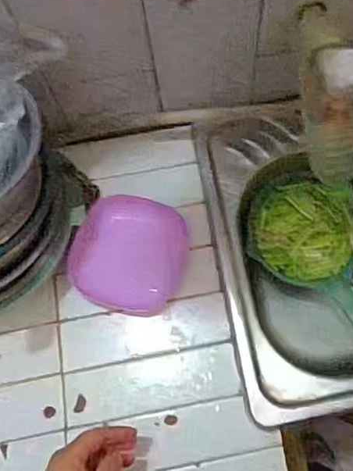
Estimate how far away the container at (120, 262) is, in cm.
65.4
